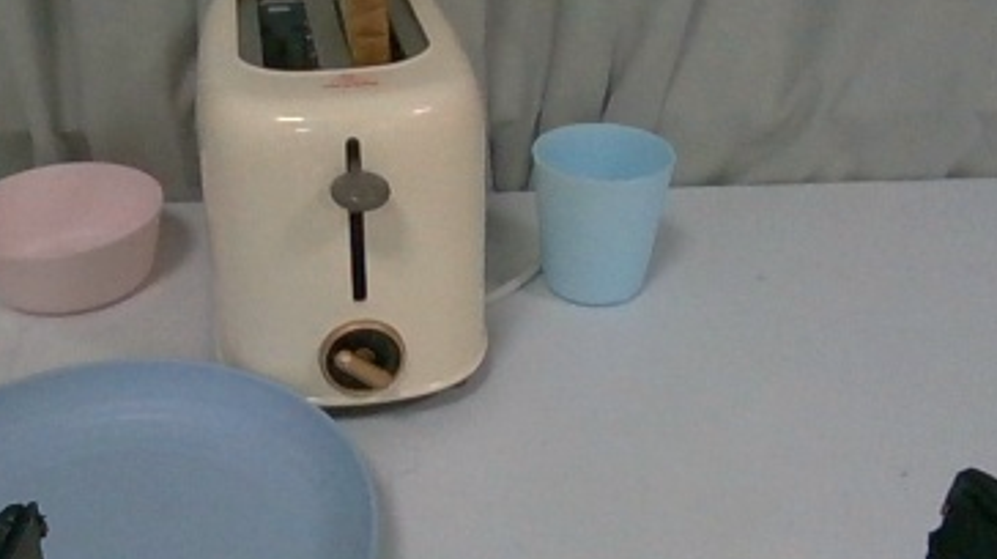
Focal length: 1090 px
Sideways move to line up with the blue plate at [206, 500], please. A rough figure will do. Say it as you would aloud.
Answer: Left: eight centimetres
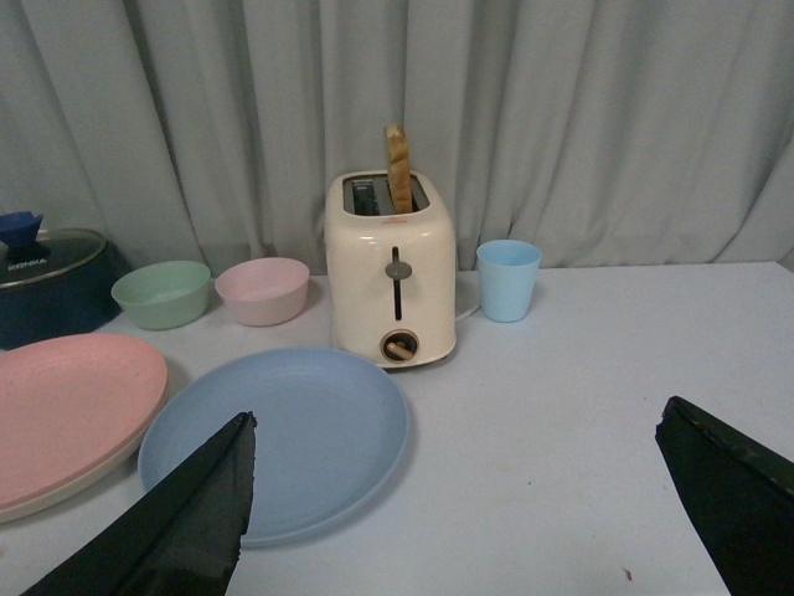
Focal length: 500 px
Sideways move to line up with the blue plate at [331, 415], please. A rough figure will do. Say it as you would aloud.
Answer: Left: seven centimetres
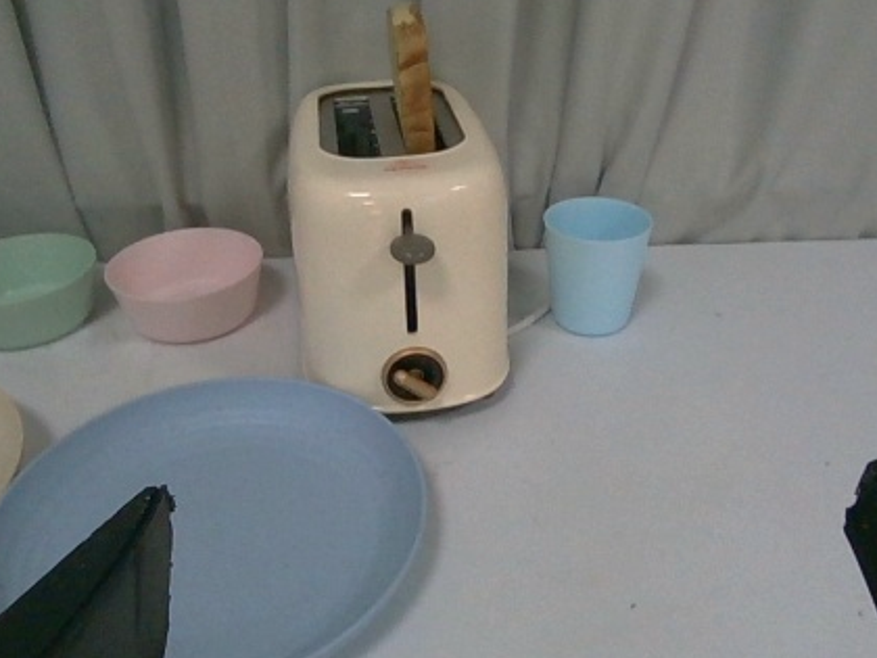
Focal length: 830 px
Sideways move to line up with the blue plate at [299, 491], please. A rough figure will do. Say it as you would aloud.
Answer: Left: seven centimetres
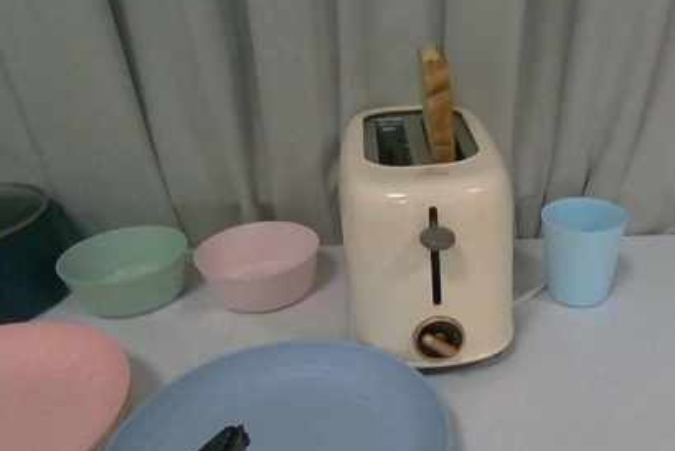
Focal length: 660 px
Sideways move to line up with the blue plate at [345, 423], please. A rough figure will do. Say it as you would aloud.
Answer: Left: eight centimetres
